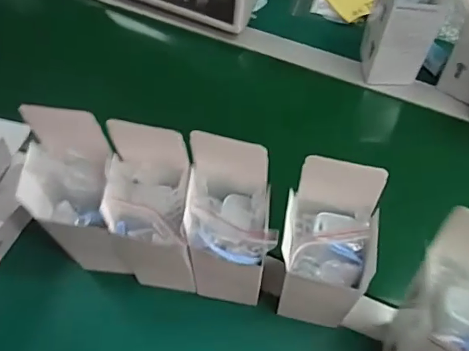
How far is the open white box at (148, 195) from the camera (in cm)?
50.7
